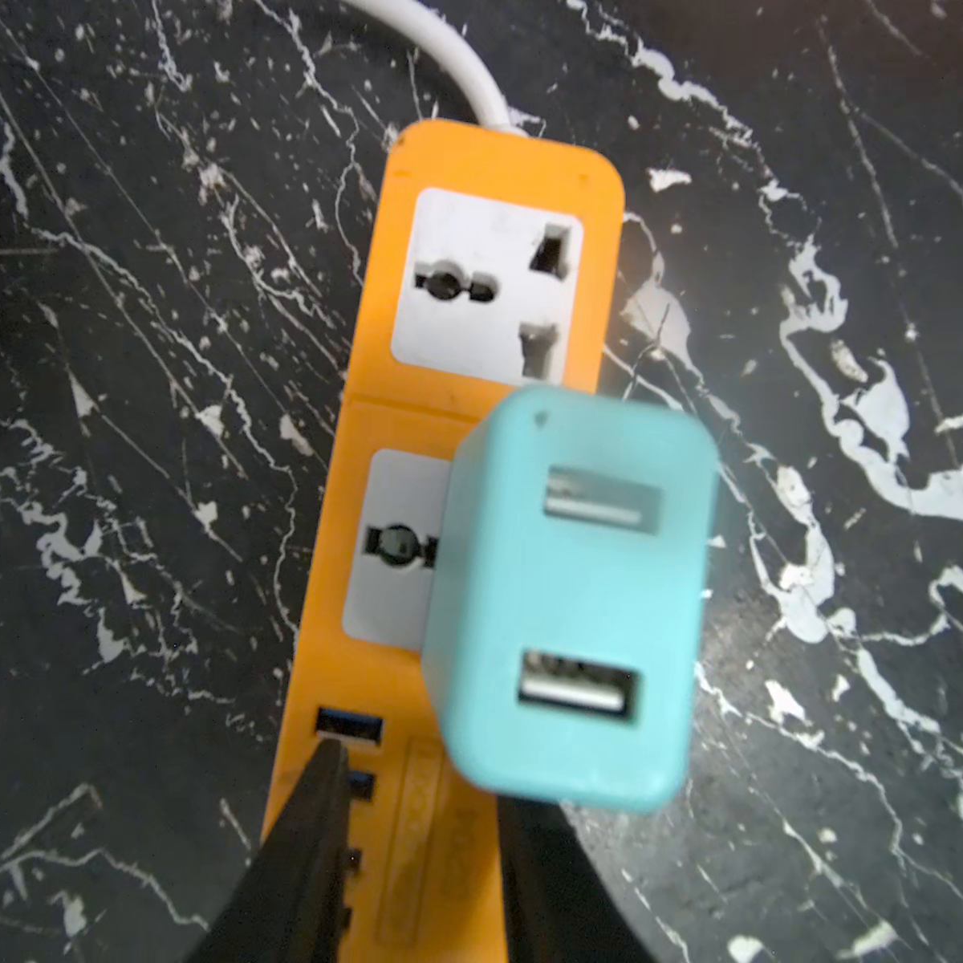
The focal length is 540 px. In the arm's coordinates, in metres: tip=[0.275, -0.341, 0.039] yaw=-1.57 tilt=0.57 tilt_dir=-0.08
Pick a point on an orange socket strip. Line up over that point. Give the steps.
Orange socket strip: at (424, 887)
Spot straight below the gripper: (428, 777)
Gap right in the image ≈ 0.000 m
Gap up in the image ≈ -0.015 m
Image right, in the arm's axes = (cos(yaw), sin(yaw)) = (cos(-1.57), sin(-1.57)) = (0.001, -1.000)
Image up, in the arm's axes = (-sin(yaw), cos(yaw)) = (1.000, 0.001)
Move = gap right × image right + gap up × image up = 0.000 × (0.001, -1.000) + (-0.015) × (1.000, 0.001) = (-0.015, 0.000) m
Goal = tip + move = (0.275, -0.341) + (-0.015, 0.000) = (0.260, -0.341) m
Distance to move = √((-0.015)² + 0.000²) = 0.015 m
Lined up before the move (within 0.02 m)? 0.015 < 0.02, so yes
